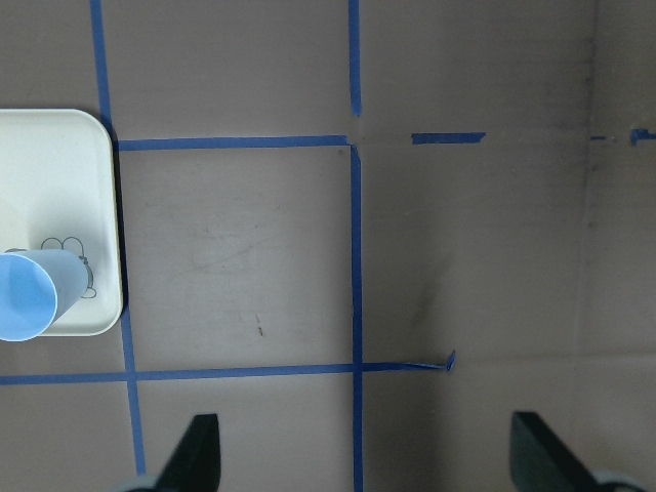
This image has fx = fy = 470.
> Is the IKEA cup near (37, 294) located at the right of the gripper, in this picture? Write 1 for yes and 0 for no.
0
> How far does the hand have to reach forward to get level with the IKEA cup near (37, 294)? [cm]
29.6
